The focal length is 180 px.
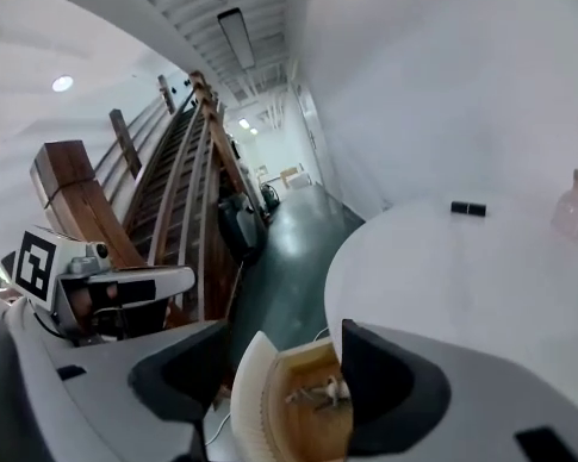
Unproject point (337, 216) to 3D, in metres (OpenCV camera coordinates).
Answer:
(0.630, -0.193, 2.274)

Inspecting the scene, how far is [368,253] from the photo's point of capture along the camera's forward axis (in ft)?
1.00

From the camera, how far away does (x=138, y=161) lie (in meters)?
2.12

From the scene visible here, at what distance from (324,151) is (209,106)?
5.254 feet

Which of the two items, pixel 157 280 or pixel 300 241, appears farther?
pixel 300 241

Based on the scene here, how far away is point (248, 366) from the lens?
0.25 m

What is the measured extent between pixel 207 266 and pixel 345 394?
1.15 m

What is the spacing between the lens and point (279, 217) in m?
3.03

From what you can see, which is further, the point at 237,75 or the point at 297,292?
the point at 237,75

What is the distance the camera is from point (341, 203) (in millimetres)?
2492

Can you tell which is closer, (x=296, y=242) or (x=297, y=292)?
(x=297, y=292)

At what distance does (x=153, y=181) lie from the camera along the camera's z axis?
2.16m

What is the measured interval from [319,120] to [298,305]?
80.72 inches

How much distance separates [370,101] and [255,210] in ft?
5.89

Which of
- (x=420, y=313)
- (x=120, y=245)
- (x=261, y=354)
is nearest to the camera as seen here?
(x=420, y=313)

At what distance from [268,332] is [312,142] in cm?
282.4

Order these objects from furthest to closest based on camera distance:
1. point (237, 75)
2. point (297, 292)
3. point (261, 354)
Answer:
1. point (237, 75)
2. point (297, 292)
3. point (261, 354)

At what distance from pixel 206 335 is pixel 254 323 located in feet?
4.23

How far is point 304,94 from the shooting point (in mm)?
2131

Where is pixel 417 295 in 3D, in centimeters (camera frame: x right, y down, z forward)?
(16.8, 8.4, 19.8)

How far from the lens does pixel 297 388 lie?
1.045 ft

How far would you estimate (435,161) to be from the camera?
2.013ft

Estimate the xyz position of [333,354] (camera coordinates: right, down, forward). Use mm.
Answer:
(93, 256, 325)
